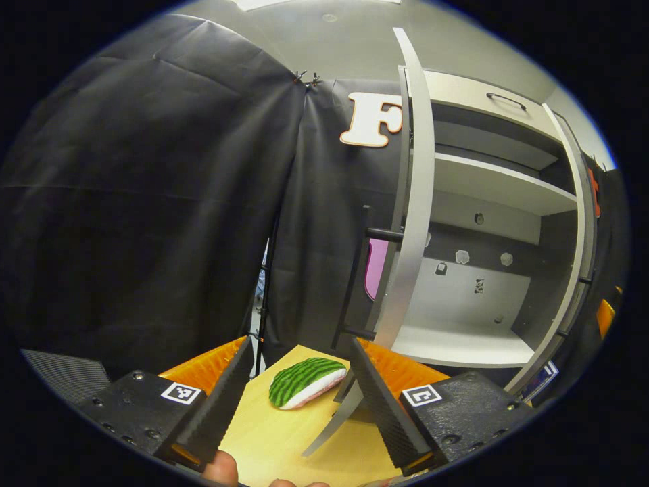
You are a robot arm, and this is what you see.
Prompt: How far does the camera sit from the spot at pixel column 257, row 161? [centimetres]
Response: Approx. 65.5 centimetres

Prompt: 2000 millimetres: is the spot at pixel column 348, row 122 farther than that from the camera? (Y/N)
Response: N

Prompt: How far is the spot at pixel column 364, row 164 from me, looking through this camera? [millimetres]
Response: Approx. 714 millimetres

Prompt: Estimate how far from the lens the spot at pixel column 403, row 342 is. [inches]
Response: Approx. 16.3 inches

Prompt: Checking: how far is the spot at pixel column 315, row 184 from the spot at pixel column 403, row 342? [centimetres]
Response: Approx. 66.1 centimetres

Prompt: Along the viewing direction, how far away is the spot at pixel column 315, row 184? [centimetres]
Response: Approx. 78.7 centimetres

